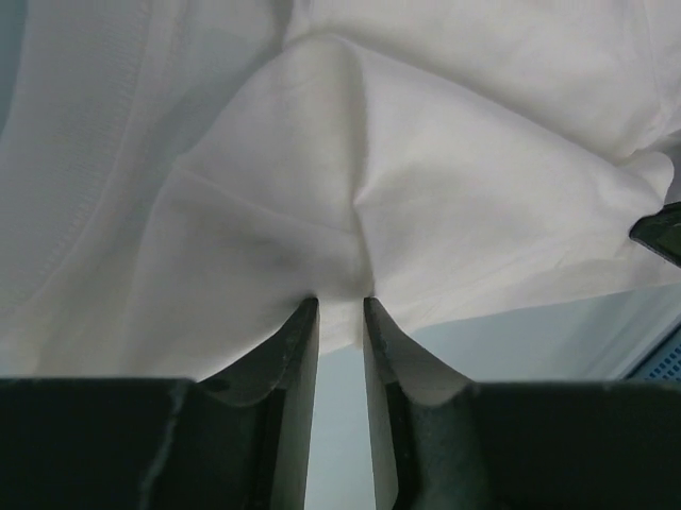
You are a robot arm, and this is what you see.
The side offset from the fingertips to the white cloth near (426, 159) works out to 0.029 m to the right.
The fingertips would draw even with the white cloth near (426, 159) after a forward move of 0.030 m.
